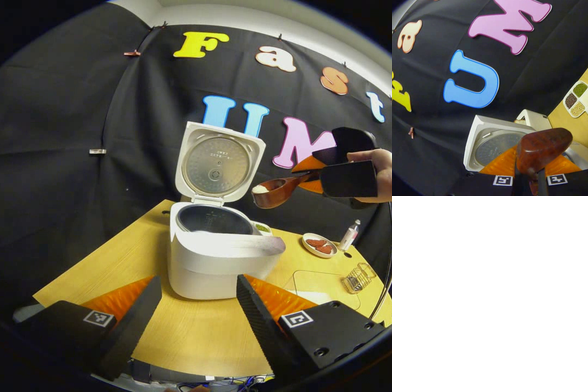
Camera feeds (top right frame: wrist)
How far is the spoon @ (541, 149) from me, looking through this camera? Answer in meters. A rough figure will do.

0.06 m

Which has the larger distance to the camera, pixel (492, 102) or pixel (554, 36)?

pixel (492, 102)

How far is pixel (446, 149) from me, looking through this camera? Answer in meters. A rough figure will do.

0.78 m

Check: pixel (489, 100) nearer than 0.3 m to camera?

no

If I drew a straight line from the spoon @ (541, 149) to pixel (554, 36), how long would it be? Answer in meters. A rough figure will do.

0.58 m

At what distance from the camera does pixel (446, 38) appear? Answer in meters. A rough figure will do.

0.48 m

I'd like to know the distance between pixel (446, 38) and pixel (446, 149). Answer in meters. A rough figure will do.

0.84 m

